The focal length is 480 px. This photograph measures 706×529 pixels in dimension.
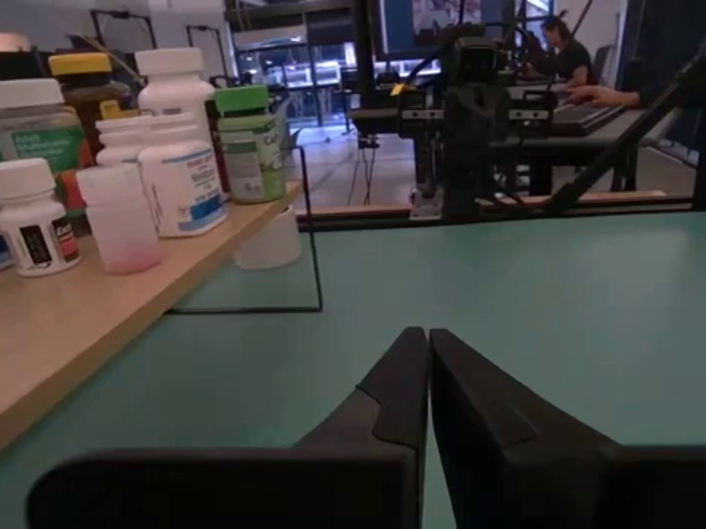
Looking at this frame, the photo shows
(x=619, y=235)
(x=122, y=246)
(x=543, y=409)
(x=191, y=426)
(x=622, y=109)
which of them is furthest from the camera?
(x=622, y=109)

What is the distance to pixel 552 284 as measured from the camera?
514 millimetres

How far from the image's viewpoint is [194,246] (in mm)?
323

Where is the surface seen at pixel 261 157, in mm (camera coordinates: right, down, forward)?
(-76, -89, 406)

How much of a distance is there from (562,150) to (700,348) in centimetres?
71.4

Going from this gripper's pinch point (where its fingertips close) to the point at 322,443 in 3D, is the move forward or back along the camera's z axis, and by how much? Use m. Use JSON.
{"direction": "back", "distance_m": 0.050}

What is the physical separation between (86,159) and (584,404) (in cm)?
41.6

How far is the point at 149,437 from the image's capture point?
1.210ft

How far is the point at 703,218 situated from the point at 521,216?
0.823 feet

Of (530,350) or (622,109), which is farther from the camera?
(622,109)

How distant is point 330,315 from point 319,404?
14.9 cm

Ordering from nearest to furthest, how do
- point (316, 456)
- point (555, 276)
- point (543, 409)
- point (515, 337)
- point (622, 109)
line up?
point (316, 456) → point (543, 409) → point (515, 337) → point (555, 276) → point (622, 109)

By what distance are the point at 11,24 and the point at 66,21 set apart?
0.426 meters

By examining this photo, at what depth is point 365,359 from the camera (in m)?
0.430

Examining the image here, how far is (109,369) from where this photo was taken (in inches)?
18.53

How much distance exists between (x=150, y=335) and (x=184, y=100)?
261 mm

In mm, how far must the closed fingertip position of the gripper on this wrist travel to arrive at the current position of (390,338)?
352

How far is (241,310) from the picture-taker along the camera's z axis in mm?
553

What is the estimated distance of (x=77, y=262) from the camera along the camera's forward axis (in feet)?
1.032

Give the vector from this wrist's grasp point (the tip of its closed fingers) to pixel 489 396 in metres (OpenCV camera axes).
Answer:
(0.003, 0.000, -0.038)

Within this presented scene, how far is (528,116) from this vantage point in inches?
22.27

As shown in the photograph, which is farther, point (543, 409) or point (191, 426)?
point (191, 426)

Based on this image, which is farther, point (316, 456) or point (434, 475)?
point (434, 475)

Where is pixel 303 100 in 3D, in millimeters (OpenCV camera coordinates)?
(-474, -1606, 4717)

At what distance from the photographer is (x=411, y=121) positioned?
573 mm

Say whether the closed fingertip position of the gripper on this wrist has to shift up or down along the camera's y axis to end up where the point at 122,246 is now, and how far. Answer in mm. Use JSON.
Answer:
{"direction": "up", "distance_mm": 31}

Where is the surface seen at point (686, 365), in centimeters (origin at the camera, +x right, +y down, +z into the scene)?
(26.5, 8.0, 35.8)
